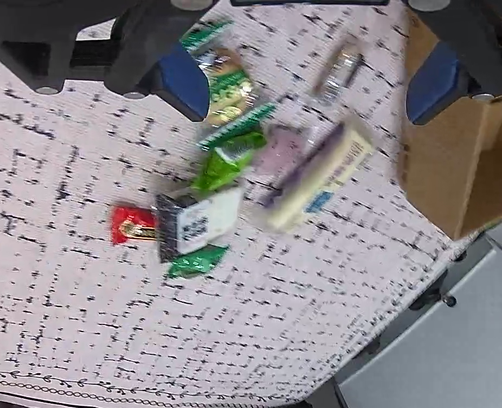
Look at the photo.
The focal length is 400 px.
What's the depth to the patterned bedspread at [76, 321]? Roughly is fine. Estimated at 387 mm.
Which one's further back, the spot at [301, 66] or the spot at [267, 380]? The spot at [267, 380] is deeper.
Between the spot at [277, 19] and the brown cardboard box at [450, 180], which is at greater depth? The brown cardboard box at [450, 180] is further away.
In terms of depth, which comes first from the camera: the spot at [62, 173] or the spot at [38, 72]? The spot at [38, 72] is the nearer one.
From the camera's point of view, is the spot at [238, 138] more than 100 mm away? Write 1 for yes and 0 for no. 1
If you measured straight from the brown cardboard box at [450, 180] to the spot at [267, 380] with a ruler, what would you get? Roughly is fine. ~413 mm
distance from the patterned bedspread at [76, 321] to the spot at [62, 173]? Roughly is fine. The distance is about 184 mm.
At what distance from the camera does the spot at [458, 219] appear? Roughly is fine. That's 312 mm.
